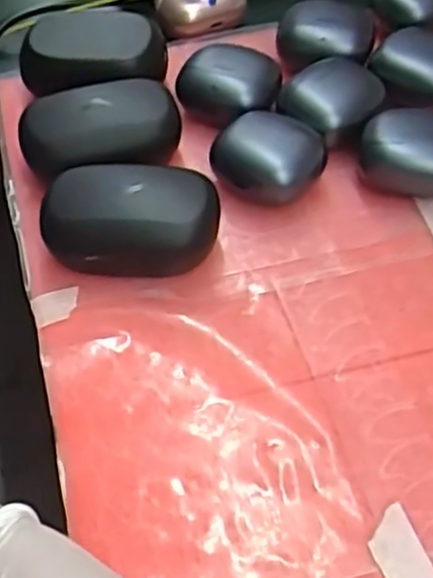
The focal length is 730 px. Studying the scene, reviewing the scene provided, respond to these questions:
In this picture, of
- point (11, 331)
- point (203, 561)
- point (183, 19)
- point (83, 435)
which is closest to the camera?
point (203, 561)

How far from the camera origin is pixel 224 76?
1.365 feet

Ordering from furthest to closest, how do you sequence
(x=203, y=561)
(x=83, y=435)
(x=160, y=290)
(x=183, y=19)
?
(x=183, y=19)
(x=160, y=290)
(x=83, y=435)
(x=203, y=561)

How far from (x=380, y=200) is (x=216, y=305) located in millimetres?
111

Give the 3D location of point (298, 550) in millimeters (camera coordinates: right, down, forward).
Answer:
(32, 102, 280)

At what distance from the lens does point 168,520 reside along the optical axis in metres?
0.287

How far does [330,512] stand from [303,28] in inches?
11.31

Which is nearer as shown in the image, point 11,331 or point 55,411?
point 55,411

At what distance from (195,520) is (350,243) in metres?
0.166

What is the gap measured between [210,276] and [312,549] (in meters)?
0.142

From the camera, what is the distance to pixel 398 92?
435 millimetres

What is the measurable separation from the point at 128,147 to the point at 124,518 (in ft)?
0.660

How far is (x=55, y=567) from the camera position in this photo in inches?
8.62

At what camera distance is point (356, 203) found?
39.6 cm

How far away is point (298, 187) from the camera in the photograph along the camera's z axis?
1.260 feet

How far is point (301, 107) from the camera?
406 mm

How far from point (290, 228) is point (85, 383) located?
5.34 inches

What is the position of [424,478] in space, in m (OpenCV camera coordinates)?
(0.085, 0.077, 0.298)

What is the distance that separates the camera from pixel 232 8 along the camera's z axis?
1.625ft

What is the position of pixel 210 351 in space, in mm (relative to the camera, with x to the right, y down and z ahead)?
(-3, 29, 337)

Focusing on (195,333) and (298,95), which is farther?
(298,95)

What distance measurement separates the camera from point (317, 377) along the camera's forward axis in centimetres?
32.8

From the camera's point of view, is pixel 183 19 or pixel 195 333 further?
pixel 183 19
